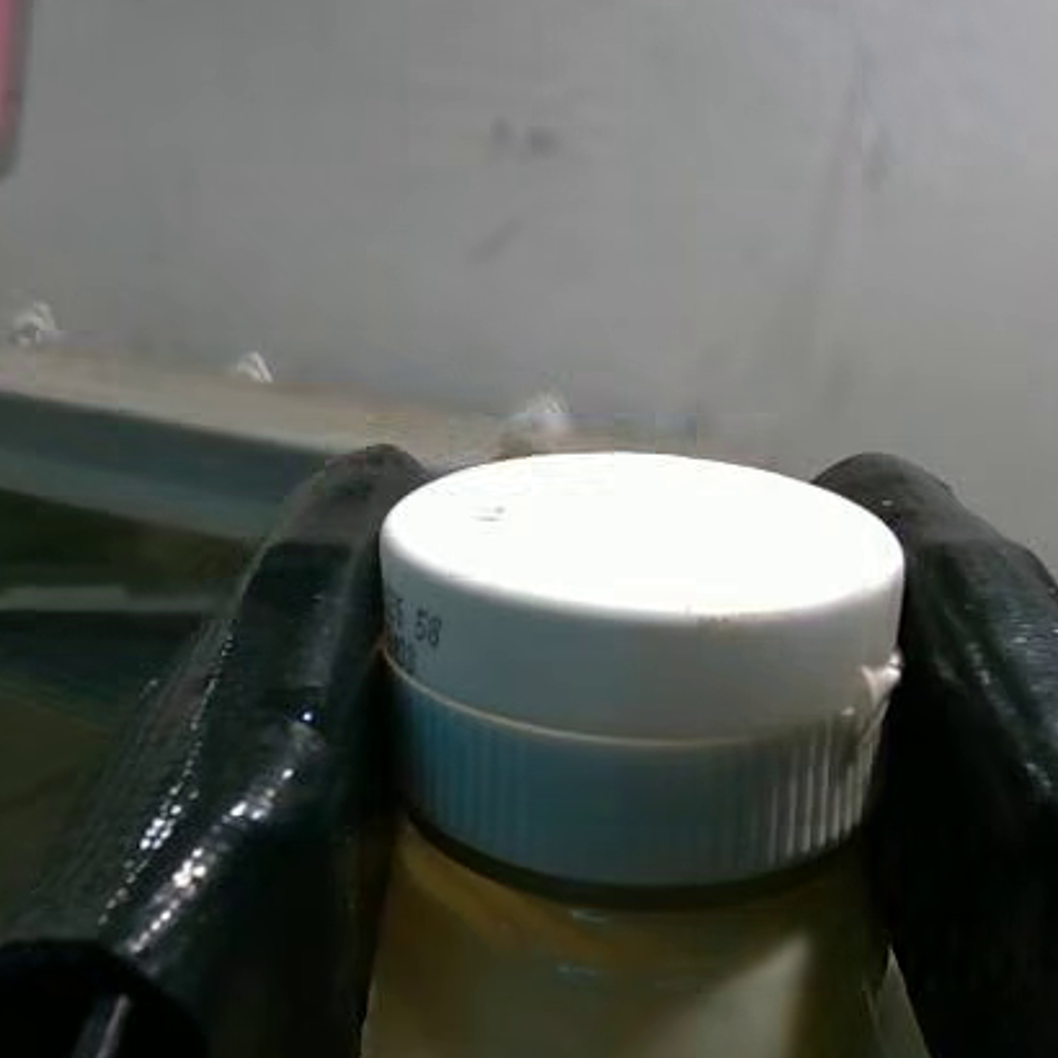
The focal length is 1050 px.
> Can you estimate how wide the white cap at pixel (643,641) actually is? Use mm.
32
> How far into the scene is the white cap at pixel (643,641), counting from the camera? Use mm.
60
